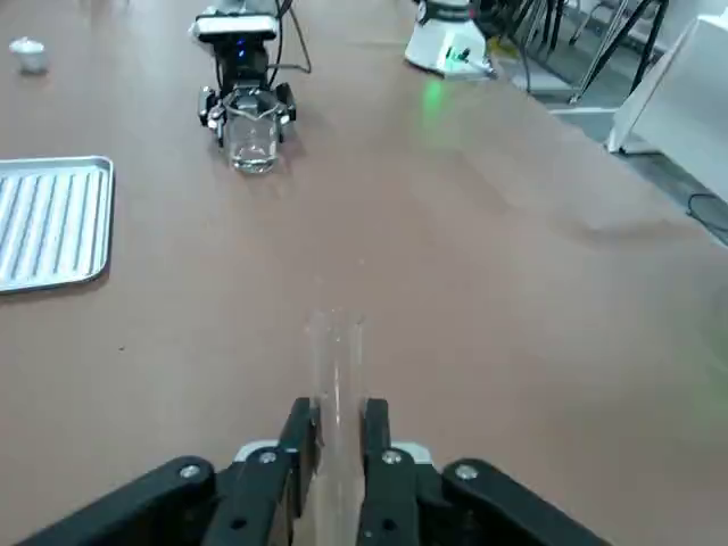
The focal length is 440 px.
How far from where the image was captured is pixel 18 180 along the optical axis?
58.8 centimetres

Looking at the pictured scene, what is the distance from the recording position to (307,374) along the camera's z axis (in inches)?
17.61

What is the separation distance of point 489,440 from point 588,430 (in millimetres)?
110

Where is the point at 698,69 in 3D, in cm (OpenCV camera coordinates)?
(172.2, -108.4, 226.7)

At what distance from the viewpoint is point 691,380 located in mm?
512

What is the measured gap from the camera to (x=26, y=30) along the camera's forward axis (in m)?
0.937

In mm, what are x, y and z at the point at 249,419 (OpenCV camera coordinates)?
(-107, 129, 406)

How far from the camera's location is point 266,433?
1.309ft

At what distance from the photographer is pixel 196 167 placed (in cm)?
67.2

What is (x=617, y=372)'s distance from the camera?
505 millimetres

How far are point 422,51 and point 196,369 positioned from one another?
3.206 feet

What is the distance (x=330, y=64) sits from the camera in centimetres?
104.0

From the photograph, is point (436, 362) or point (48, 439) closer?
point (48, 439)

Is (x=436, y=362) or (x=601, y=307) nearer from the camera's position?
(x=436, y=362)

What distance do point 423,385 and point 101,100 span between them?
0.750 m

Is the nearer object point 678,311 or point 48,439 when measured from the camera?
point 48,439

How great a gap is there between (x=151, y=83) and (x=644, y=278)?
926mm
